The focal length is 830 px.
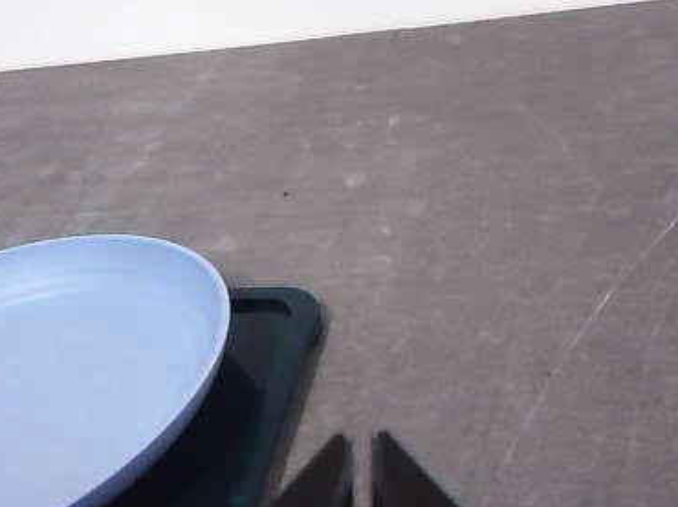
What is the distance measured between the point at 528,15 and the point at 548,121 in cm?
21.1

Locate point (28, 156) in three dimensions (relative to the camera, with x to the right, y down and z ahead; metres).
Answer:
(-0.216, -0.068, 0.586)

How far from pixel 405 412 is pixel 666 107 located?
0.960 feet

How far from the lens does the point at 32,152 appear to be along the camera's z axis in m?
0.588

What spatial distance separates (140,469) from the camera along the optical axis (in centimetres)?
26.7

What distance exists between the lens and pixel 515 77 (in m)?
0.571

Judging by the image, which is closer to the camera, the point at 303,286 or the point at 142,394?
the point at 142,394

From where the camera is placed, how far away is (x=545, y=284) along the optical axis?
36.2cm

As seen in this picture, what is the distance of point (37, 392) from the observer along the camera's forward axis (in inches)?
13.47

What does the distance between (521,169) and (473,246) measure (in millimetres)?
81

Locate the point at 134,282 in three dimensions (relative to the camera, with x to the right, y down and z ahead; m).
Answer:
(-0.094, 0.013, 0.382)

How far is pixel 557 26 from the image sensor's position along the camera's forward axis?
64.5 centimetres

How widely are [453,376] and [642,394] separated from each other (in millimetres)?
69

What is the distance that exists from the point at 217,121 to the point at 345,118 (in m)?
0.095

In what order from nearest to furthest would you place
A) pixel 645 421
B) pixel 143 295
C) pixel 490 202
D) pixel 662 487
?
pixel 662 487, pixel 645 421, pixel 143 295, pixel 490 202

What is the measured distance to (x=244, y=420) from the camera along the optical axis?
31.2 cm

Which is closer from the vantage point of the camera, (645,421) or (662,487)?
(662,487)

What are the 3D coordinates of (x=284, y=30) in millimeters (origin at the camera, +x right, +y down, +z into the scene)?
(-46, -190, 709)

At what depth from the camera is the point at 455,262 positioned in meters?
0.388

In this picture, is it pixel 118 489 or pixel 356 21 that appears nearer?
pixel 118 489

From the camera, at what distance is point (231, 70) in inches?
26.66

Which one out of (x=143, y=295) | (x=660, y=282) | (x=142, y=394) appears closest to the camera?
(x=142, y=394)

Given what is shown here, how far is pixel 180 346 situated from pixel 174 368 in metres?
0.013
